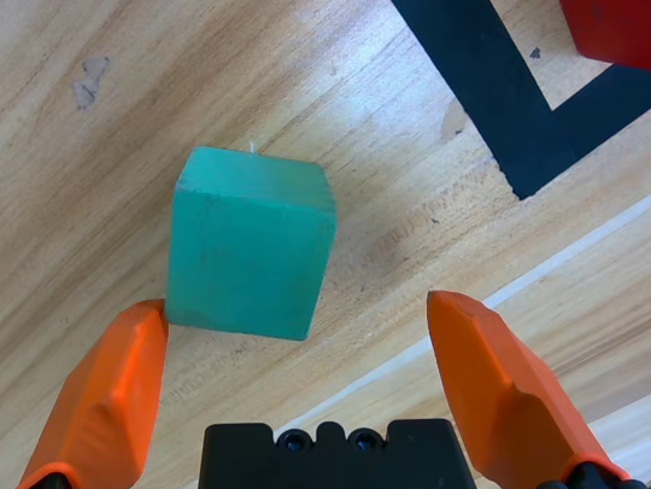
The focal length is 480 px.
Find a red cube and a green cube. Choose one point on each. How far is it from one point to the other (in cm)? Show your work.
Red cube: at (614, 22), depth: about 11.4 cm
Green cube: at (248, 243), depth: about 11.9 cm
Gap in the image plane: about 10.3 cm
Depth gap = 11.9 - 11.4 = 0.5 cm
Distance = sqrt(gap in the image plane^2 + depth gap^2) = sqrt(10.3^2 + 0.5^2) = 10.3 cm
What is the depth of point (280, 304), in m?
0.129
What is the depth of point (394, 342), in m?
0.187
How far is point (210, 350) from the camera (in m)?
0.189
